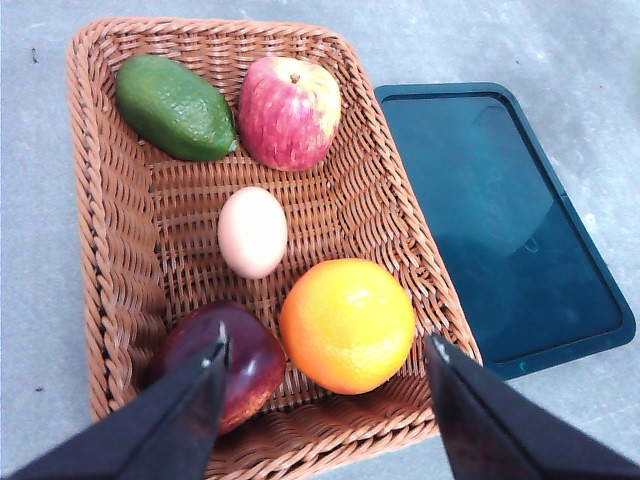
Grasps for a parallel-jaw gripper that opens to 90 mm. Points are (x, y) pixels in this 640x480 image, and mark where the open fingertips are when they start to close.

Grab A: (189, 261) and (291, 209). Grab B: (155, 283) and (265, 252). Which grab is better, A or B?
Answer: A

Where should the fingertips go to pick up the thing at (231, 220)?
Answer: [[200, 239], [296, 246]]

